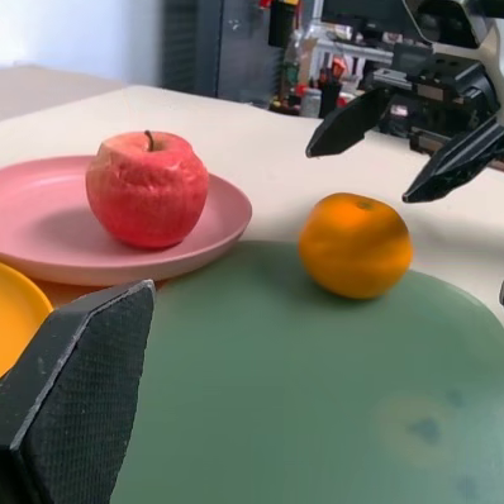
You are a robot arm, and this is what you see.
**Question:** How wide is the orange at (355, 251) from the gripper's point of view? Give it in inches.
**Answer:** 3 in.

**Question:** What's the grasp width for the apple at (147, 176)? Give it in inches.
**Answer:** 3 in.

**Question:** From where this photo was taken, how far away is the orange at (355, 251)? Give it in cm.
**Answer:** 30 cm.

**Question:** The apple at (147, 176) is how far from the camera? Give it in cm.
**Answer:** 30 cm.

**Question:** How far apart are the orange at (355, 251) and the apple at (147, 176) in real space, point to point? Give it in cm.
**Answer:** 13 cm.

